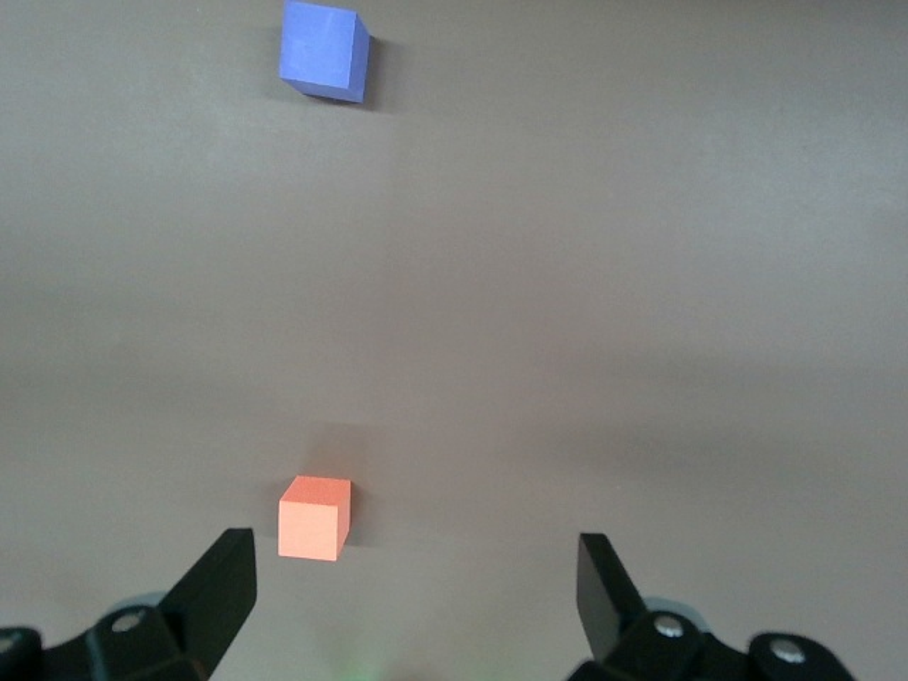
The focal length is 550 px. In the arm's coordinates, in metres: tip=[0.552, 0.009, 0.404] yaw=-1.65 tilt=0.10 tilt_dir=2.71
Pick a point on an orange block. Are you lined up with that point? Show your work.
Orange block: pixel (314, 511)
Going straight down, the gripper lands at: (455, 320)
Error right in the picture ≈ -0.142 m
Error up in the picture ≈ -0.184 m
Picture right, in the arm's axes = (cos(yaw), sin(yaw)) = (cos(-1.65), sin(-1.65)) = (-0.079, -0.997)
Picture up, in the arm's axes = (-sin(yaw), cos(yaw)) = (0.997, -0.079)
Move = error right * picture right + error up * picture up = -0.142 * (-0.079, -0.997) + (-0.184) * (0.997, -0.079) = (-0.172, 0.156) m
Target = tip + move = (0.552, 0.009) + (-0.172, 0.156) = (0.380, 0.165) m
Distance to move = sqrt((-0.172)^2 + 0.156^2) = 0.232 m
Lined up (within 0.02 m)? 0.232 >= 0.02, so no
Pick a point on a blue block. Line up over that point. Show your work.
Blue block: pixel (327, 39)
Going straight down, the gripper lands at: (455, 320)
Error right in the picture ≈ -0.102 m
Error up in the picture ≈ 0.245 m
Picture right, in the arm's axes = (cos(yaw), sin(yaw)) = (cos(-1.65), sin(-1.65)) = (-0.079, -0.997)
Picture up, in the arm's axes = (-sin(yaw), cos(yaw)) = (0.997, -0.079)
Move = error right * picture right + error up * picture up = -0.102 * (-0.079, -0.997) + 0.245 * (0.997, -0.079) = (0.252, 0.082) m
Target = tip + move = (0.552, 0.009) + (0.252, 0.082) = (0.804, 0.091) m
Distance to move = sqrt(0.252^2 + 0.082^2) = 0.265 m
Lined up before moving (within 0.02 m)? 0.265 >= 0.02, so no
